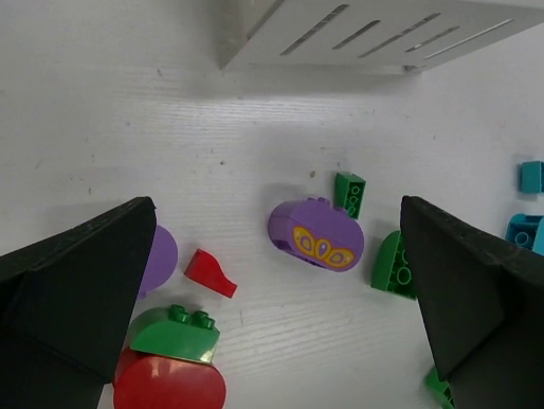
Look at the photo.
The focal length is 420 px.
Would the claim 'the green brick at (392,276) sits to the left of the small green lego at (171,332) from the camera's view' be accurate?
No
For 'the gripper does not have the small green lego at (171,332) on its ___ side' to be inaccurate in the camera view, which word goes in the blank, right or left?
Left
